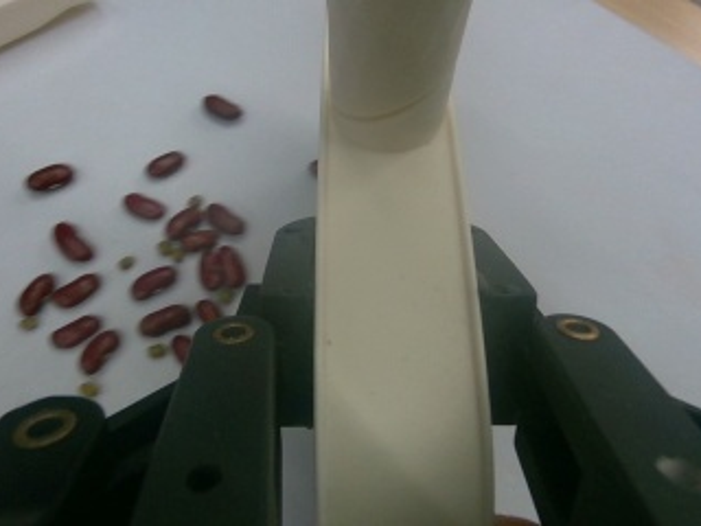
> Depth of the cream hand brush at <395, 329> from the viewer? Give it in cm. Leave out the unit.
7.5
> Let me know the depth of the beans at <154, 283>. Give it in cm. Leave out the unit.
15.7
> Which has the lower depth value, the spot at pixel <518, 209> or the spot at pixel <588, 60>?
spot at pixel <518, 209>
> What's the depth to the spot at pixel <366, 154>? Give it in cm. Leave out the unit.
9.0
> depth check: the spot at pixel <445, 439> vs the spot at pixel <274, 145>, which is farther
spot at pixel <274, 145>
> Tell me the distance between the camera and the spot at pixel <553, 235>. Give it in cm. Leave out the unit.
19.5
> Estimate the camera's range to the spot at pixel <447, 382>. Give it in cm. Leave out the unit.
7.2
